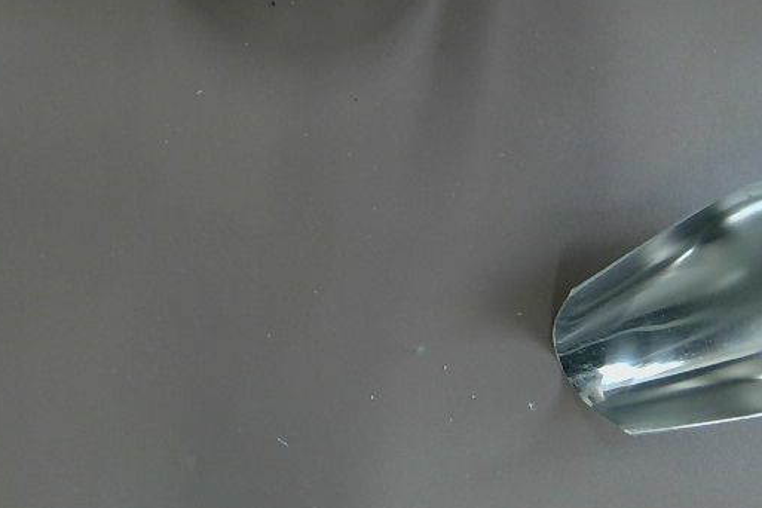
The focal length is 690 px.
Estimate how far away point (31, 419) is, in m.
0.327
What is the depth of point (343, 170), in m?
0.340
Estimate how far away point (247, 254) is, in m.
0.336
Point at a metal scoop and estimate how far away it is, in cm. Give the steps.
Position in the image: (718, 311)
Edge pixels: (696, 212), (728, 421)
Size in pixels = √((728 − 696)² + (421 − 212)²) = 211 px
Actual size ≈ 9.6 cm
Depth = focal length × actual size ÷ size in pixels = 690 × 9.6 ÷ 211 = 31.4 cm
